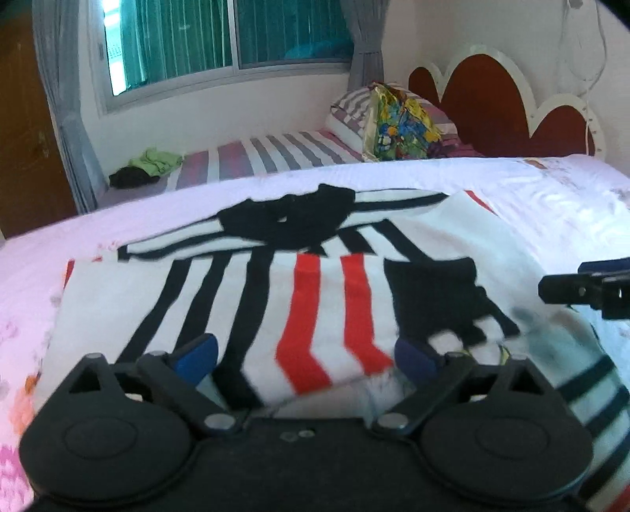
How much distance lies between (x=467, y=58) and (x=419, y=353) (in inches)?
67.49

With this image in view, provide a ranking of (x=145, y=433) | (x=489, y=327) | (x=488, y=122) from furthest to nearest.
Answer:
(x=488, y=122), (x=489, y=327), (x=145, y=433)

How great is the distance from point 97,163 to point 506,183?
6.469ft

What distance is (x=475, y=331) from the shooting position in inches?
7.02

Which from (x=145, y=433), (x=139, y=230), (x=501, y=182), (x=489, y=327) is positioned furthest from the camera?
(x=501, y=182)

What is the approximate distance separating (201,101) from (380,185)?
5.118 feet

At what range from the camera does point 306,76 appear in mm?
1538

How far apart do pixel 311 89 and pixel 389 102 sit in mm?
642

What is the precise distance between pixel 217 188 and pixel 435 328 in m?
0.350

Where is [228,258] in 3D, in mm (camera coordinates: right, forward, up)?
(-71, 245, 8)

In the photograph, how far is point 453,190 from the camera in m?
0.383

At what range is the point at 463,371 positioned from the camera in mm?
82

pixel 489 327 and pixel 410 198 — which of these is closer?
pixel 489 327

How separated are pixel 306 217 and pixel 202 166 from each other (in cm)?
122.2

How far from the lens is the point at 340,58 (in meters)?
1.546

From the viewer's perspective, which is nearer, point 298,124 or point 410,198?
point 410,198

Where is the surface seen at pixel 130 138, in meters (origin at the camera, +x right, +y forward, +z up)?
(-1.087, 1.391, 0.777)

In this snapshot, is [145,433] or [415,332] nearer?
[145,433]

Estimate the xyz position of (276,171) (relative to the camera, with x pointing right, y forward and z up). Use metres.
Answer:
(-0.145, 1.182, 0.408)

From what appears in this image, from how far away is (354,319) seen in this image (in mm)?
187

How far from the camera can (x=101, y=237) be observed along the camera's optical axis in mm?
320

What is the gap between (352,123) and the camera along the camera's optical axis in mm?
1365

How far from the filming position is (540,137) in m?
0.877
